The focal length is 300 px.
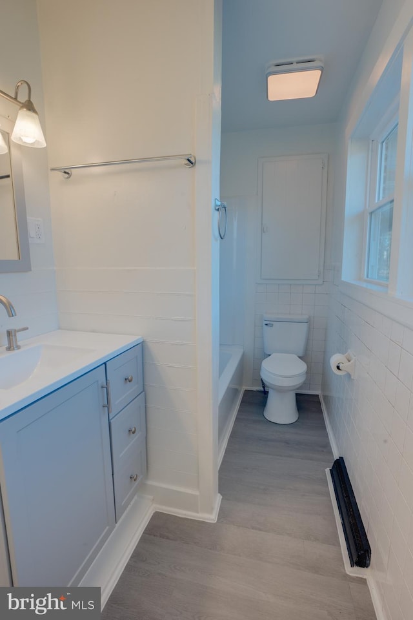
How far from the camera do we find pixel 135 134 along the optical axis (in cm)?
139

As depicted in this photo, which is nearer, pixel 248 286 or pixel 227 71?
pixel 227 71

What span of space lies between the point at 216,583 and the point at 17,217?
181 centimetres

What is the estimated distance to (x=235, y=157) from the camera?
2.80 m

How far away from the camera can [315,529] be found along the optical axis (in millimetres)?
1494

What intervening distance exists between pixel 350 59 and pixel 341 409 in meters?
2.17

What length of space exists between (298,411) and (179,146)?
90.2 inches

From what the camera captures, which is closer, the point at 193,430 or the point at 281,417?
the point at 193,430

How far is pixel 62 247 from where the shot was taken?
1.58 m

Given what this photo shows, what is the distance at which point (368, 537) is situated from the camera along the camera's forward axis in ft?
4.24

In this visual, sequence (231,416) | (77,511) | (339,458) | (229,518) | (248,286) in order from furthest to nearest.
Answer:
(248,286) → (231,416) → (339,458) → (229,518) → (77,511)

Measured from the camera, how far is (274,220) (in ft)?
9.12

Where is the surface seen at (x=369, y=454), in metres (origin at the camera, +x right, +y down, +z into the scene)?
(0.74, 0.66, 1.35)

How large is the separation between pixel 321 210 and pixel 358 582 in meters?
2.52

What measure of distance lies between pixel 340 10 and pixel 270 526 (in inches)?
102

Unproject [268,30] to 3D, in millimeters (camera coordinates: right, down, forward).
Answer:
(326, -1479, 1575)

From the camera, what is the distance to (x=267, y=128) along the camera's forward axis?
8.77 ft

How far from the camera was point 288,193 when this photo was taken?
8.94 ft

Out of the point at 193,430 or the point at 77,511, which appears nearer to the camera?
the point at 77,511

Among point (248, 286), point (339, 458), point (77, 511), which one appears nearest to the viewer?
point (77, 511)

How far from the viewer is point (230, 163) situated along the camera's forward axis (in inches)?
111

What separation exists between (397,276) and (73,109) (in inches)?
64.8

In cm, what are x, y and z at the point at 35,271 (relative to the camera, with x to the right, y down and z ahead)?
(-86, -19, 150)
